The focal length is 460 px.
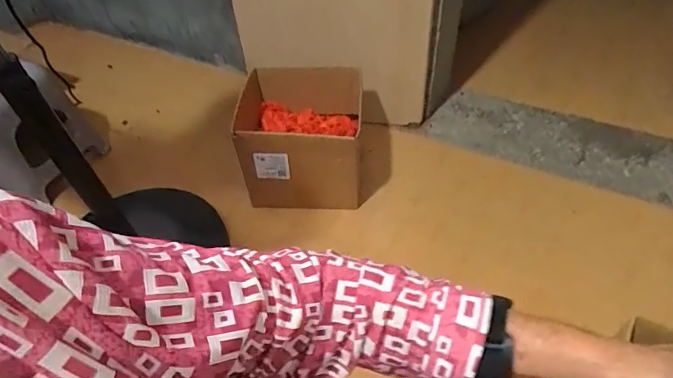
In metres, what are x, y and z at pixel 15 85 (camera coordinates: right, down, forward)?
(-0.455, -0.147, 0.653)

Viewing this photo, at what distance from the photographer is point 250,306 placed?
279mm

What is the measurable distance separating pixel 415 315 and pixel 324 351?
7.1 centimetres

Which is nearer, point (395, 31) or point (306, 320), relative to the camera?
point (306, 320)

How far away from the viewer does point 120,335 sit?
21.8 centimetres

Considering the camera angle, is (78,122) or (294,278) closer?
(294,278)

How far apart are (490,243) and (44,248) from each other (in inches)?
44.78

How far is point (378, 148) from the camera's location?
1460 mm

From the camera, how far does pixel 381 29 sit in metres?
1.159

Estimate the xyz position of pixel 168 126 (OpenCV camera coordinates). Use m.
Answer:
(-0.517, -0.191, 1.416)

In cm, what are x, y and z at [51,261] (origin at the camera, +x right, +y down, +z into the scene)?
(-12.5, 3.2, 20.2)

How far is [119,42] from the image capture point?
1.518 metres

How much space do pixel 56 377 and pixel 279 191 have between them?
101.8 centimetres

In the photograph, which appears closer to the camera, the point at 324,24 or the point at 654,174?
the point at 324,24

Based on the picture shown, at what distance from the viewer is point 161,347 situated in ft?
0.760

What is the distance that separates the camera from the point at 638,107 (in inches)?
78.87

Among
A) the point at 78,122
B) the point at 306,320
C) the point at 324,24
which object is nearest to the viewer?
the point at 306,320

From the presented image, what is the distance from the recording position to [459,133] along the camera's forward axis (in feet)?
4.679

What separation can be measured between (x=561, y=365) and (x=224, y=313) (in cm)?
21.7

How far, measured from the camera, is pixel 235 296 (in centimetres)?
28.1

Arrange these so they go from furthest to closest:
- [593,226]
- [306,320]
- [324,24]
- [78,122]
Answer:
[78,122] > [593,226] > [324,24] > [306,320]

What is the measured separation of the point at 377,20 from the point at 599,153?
0.791 m

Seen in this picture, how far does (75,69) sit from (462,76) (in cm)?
149.8
